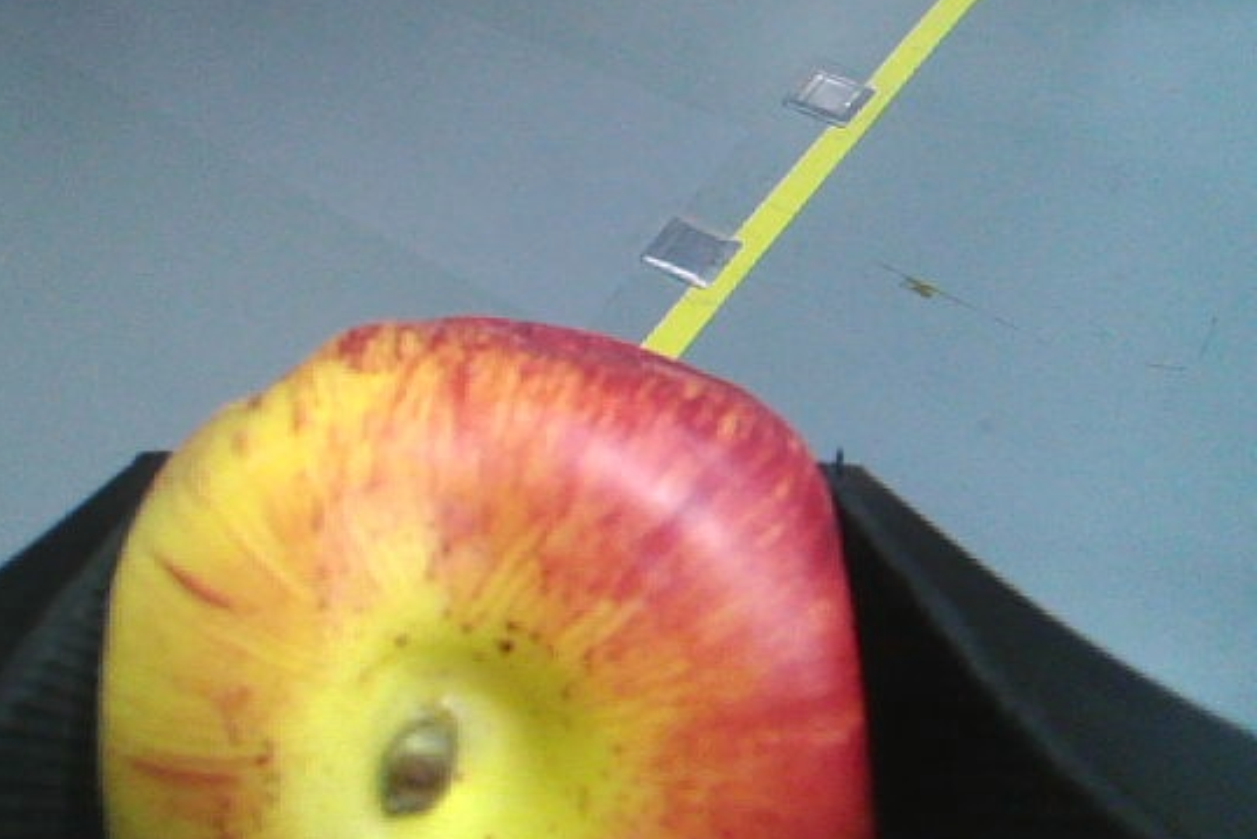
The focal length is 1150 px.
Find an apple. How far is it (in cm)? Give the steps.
Location: (496, 583)
Endpoints: (113, 584), (846, 584)
Apparent size = 846 - 113 = 733 px
Real size ≈ 6.0 cm
Distance = focal length · real size / apparent size = 1150 · 6.0 / 733 = 9.4 cm
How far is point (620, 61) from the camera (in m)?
2.079
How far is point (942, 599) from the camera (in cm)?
8.9
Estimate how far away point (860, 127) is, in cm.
190.7
